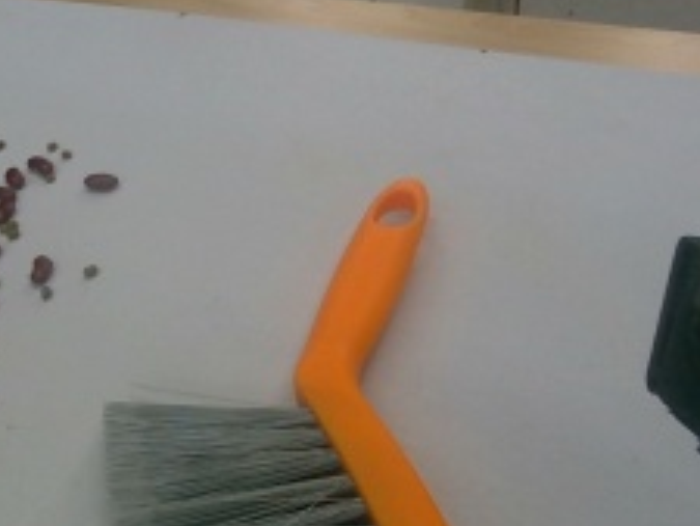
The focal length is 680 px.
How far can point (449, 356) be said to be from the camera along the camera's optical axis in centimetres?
22.7

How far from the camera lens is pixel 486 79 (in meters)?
0.371

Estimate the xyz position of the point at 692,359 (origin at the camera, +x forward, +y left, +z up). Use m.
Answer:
(0.081, -0.038, -0.011)

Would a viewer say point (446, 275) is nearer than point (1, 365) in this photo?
No

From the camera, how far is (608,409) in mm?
211

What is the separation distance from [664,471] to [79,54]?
1.246 feet

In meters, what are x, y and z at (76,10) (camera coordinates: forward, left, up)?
(0.461, 0.195, 0.180)

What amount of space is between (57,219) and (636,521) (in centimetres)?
24.0

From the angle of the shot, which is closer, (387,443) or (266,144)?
(387,443)

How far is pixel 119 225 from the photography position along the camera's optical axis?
0.917ft

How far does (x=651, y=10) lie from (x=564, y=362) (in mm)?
1405

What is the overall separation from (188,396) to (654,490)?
13.6 centimetres

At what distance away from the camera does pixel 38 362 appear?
0.731 ft

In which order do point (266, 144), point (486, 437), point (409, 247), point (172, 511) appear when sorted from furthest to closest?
1. point (266, 144)
2. point (409, 247)
3. point (486, 437)
4. point (172, 511)

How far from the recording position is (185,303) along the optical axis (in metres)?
0.245

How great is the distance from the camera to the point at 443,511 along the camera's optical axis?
7.31 inches

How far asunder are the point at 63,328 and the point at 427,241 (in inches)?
5.58

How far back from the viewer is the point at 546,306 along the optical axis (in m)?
0.244

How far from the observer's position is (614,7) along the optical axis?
1.438 meters

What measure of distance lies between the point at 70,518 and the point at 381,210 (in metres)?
0.158

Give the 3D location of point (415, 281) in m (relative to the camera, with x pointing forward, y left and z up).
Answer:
(0.253, -0.023, -0.007)

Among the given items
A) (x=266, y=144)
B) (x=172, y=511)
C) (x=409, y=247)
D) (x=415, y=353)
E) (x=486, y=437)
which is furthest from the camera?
(x=266, y=144)

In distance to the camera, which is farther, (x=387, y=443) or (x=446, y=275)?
(x=446, y=275)
